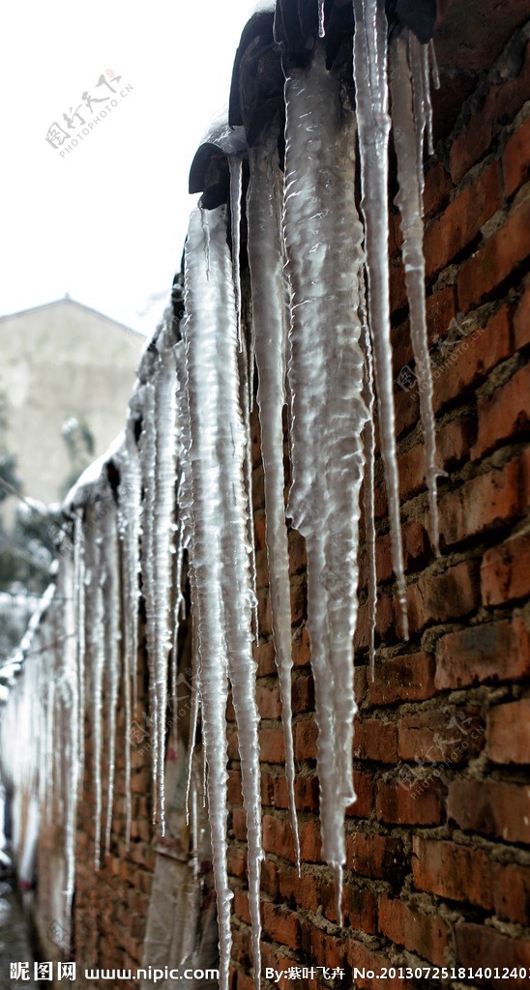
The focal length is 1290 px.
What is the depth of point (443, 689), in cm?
119.3
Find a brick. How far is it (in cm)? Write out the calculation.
Position in the image: (461, 219)
Edge pixels: (426, 276), (498, 167)
Size in pixels = √((498 - 426)² + (276 - 167)²) = 131 px
Real size ≈ 12.4 cm
Depth = focal length × real size / size in pixels = 1290 × 12.4 / 131 = 122.1 cm
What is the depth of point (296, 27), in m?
1.191
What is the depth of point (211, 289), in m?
1.466
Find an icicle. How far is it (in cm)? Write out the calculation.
Position in the image: (325, 414)
Edge pixels: (319, 45), (337, 907)
Size in pixels = √((337 - 319)² + (907 - 45)²) = 862 px
Real size ≈ 79.4 cm
Depth = focal length × real size / size in pixels = 1290 × 79.4 / 862 = 118.8 cm
